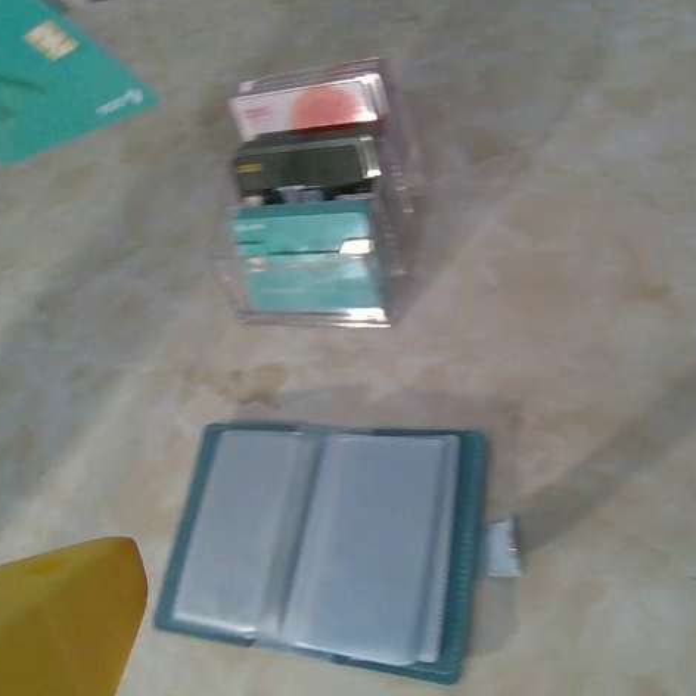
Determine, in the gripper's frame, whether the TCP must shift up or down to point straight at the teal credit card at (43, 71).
Move the gripper up.
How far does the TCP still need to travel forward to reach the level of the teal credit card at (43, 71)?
Looks like 11.2 centimetres.
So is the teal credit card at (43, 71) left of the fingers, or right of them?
Hmm, left.
